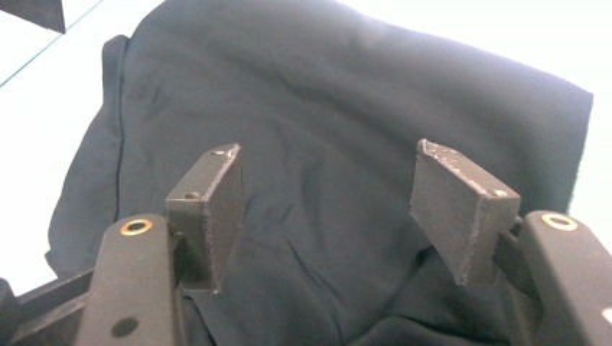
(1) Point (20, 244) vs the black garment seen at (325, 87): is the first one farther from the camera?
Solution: Yes
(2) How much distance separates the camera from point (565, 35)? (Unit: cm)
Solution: 19.4
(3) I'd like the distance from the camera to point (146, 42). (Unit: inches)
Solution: 8.1
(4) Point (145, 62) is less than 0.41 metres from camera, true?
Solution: Yes
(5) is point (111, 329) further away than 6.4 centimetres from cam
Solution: No
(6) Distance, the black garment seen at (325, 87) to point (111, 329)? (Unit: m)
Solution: 0.155
